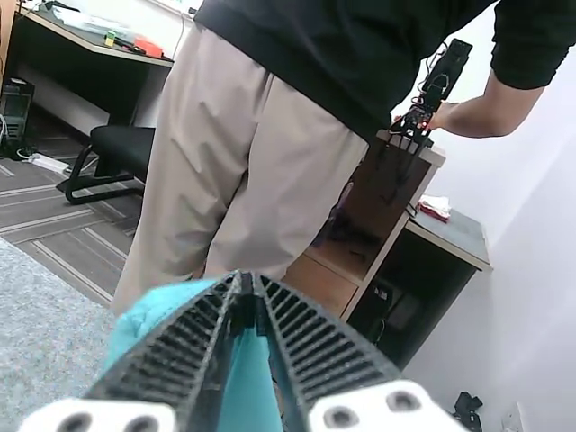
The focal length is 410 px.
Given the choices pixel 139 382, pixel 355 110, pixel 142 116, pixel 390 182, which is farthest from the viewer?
pixel 142 116

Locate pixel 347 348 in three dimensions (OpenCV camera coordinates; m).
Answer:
(0.015, 0.032, 0.094)

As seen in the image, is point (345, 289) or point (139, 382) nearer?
point (139, 382)

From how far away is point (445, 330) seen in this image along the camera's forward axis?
108.6 cm

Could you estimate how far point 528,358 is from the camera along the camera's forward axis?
104.5 cm

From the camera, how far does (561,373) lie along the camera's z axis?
3.337 ft

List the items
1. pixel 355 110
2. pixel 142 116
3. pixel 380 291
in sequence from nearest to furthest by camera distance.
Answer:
pixel 355 110 → pixel 380 291 → pixel 142 116

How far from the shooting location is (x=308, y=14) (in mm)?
423

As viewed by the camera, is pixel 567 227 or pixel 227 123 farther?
pixel 567 227

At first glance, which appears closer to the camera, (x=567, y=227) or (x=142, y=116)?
(x=567, y=227)

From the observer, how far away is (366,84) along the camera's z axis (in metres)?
0.456

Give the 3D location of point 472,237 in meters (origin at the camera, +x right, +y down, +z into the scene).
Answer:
(0.407, 0.057, 0.874)

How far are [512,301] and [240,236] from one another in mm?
805

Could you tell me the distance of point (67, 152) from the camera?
137.3 cm

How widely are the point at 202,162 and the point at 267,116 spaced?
0.342 feet

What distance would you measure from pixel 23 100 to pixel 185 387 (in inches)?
51.99

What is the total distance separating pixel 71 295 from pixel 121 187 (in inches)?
40.96

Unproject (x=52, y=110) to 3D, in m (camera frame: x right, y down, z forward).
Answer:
(-0.821, -0.358, 1.467)

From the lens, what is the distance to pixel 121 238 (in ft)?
3.668

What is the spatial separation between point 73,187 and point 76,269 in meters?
0.291

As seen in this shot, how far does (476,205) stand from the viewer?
1012mm

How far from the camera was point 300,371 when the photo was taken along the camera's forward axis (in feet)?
0.289

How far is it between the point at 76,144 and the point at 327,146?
1.247 meters
